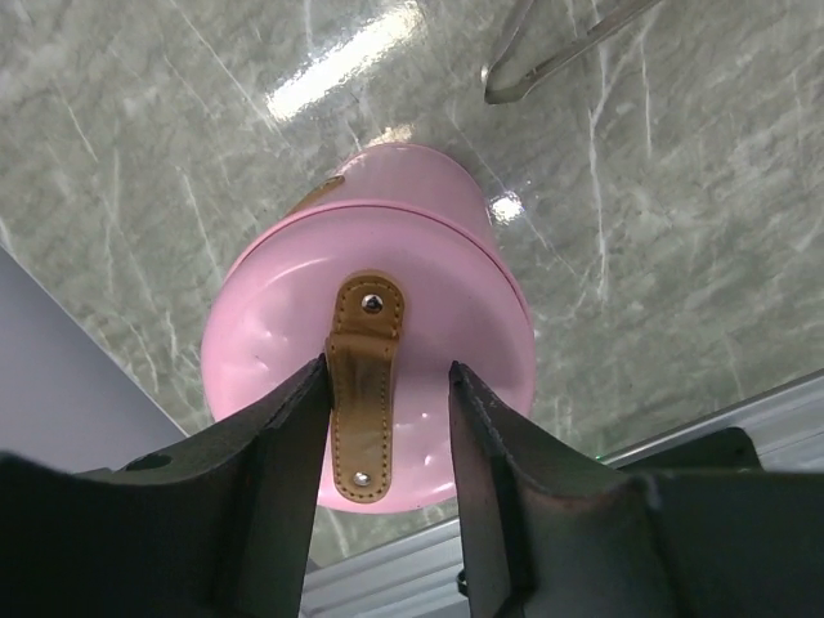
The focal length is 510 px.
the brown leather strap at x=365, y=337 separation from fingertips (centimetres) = 1.6
